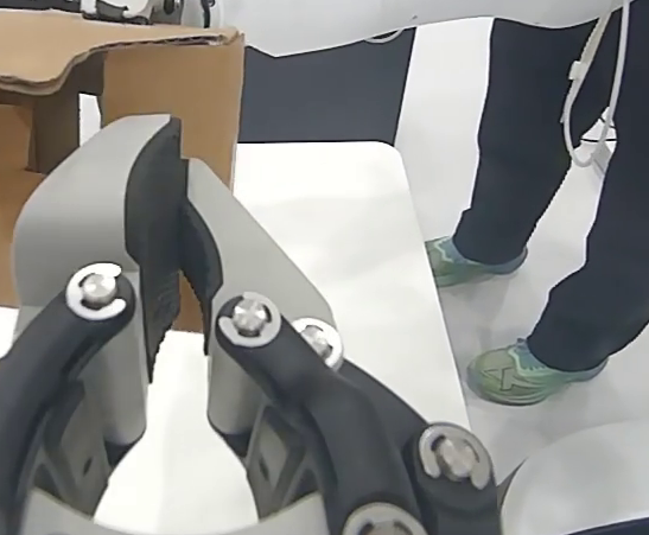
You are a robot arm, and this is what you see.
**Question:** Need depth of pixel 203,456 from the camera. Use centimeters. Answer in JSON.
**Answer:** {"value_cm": 47.8}

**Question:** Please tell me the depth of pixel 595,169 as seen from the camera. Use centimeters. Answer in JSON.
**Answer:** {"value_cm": 175.5}

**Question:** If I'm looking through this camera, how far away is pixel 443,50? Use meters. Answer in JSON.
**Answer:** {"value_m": 2.111}

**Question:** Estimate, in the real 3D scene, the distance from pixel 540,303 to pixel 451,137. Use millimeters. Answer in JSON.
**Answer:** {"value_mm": 596}

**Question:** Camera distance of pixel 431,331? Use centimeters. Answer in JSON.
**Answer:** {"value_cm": 56.8}

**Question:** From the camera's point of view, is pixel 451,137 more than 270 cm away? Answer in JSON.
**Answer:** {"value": false}

